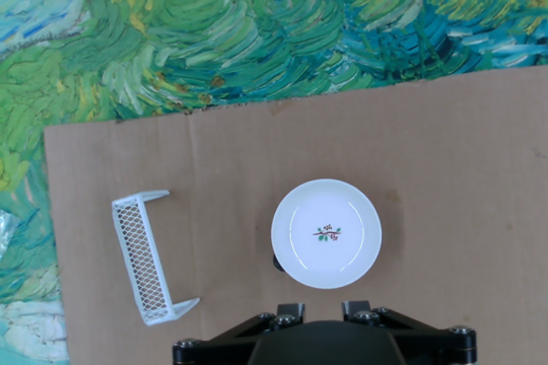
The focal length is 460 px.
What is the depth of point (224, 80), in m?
0.456
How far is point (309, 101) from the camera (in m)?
0.446
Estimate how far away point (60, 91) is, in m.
0.473
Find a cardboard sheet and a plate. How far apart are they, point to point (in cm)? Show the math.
Cardboard sheet: at (472, 151), depth ≈ 43.2 cm
Plate: at (326, 229), depth ≈ 43.4 cm
Offset across the image ≈ 15.6 cm
Depth offset = 43.4 - 43.2 = 0.2 cm
Distance = sqrt(offset across the image^2 + depth offset^2) = sqrt(15.6^2 + 0.2^2) = 15.6 cm
